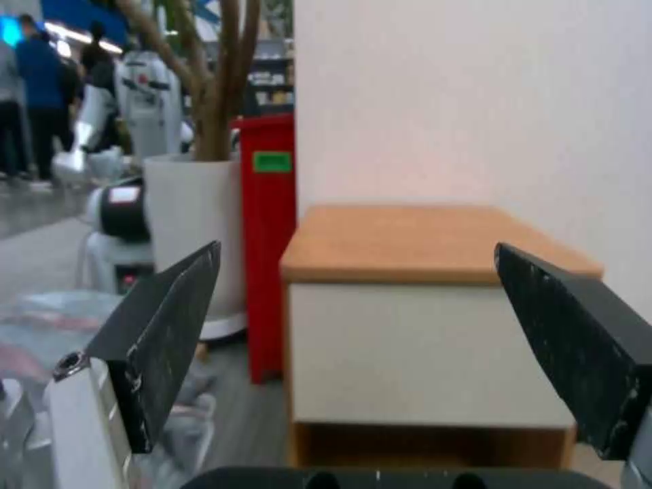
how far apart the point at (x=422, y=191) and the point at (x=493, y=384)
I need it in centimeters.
32 centimeters.
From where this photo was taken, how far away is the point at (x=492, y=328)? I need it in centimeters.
34 centimeters.
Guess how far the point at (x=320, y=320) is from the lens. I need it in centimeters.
36 centimeters.
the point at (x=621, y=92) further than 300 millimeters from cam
Yep.
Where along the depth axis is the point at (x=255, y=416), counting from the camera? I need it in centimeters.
76 centimeters.
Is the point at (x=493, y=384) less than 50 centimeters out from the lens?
Yep.
